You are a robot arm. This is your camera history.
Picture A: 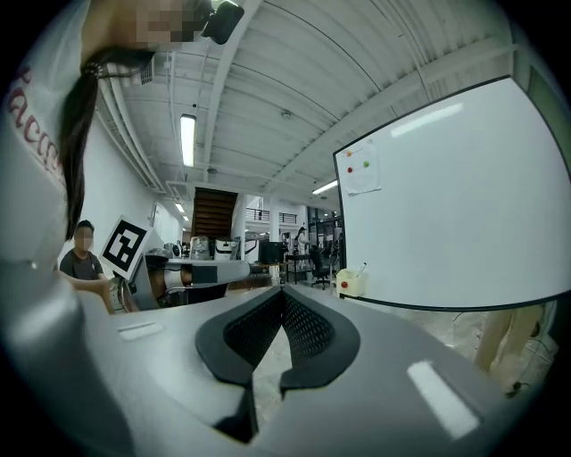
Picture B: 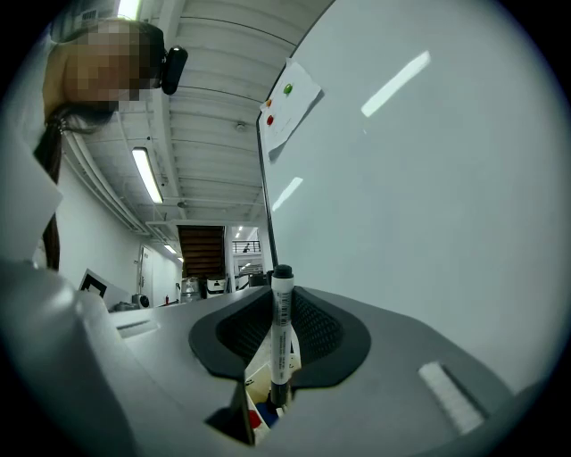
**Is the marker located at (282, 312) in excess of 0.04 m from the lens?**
yes

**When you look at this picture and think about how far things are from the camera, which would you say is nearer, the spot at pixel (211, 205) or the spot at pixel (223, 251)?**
Looks like the spot at pixel (211, 205).

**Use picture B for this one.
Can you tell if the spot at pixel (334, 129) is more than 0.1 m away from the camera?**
yes

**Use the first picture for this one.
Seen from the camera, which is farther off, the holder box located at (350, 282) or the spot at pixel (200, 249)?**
It's the spot at pixel (200, 249).

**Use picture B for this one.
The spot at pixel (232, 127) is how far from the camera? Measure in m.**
1.35 m from the camera.

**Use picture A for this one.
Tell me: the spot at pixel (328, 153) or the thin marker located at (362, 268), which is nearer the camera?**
Closer: the thin marker located at (362, 268)

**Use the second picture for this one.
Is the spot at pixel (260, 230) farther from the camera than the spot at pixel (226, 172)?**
yes

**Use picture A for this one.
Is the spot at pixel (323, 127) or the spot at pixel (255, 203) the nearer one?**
Looks like the spot at pixel (323, 127).

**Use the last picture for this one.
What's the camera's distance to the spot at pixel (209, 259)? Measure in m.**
Approximately 3.86 m.

